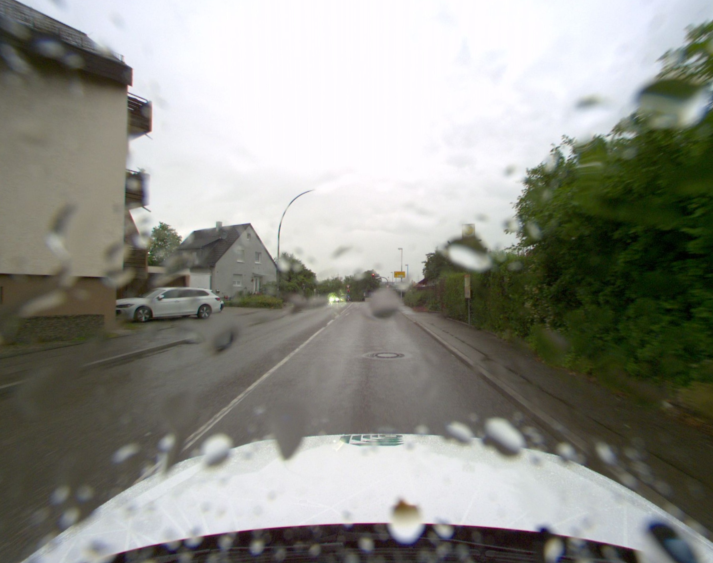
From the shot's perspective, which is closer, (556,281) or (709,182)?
(709,182)

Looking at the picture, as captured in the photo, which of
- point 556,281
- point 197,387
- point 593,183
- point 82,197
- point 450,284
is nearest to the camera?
point 593,183

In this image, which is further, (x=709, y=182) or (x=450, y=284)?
(x=450, y=284)

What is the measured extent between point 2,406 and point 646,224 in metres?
8.85

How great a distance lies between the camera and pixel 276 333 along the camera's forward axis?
14.1 metres

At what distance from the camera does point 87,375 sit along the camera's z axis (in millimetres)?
7355

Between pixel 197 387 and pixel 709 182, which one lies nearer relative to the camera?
pixel 709 182

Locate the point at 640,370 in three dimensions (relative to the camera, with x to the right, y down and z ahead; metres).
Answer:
(3.64, 1.14, 4.88)

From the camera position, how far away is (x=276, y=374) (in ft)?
23.6

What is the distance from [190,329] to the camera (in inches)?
578

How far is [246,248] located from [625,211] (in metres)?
41.3

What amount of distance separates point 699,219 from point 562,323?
3821 millimetres

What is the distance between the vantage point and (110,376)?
726 cm

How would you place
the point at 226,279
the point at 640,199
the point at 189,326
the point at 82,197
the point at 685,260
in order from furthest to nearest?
the point at 226,279 → the point at 189,326 → the point at 82,197 → the point at 640,199 → the point at 685,260

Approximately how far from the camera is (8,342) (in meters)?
9.68

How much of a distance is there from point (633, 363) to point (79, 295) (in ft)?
47.6

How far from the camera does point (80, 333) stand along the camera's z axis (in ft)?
35.7

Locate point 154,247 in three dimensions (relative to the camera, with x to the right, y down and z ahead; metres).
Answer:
(-31.43, -5.24, 61.51)

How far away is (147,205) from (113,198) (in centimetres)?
126

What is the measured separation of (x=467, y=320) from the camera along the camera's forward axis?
1434 cm

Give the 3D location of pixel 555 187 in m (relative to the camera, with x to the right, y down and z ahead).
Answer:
(3.39, -1.58, 6.57)

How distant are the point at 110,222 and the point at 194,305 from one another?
5.89 meters

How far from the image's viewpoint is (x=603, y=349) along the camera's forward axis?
5597 millimetres
